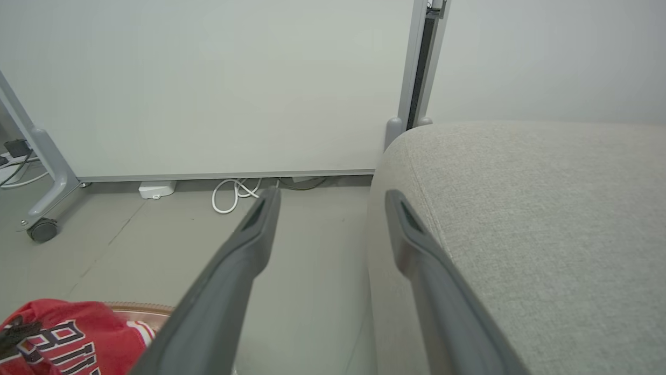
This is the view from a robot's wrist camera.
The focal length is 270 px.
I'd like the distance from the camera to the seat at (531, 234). 21.0 centimetres
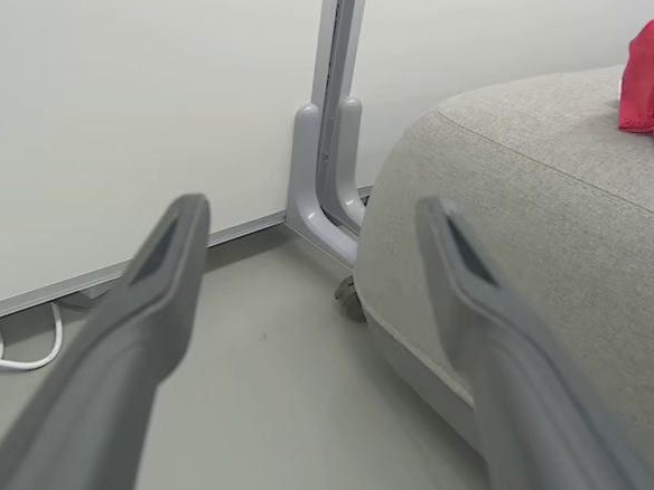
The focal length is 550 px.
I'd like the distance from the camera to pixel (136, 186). 61.3 centimetres
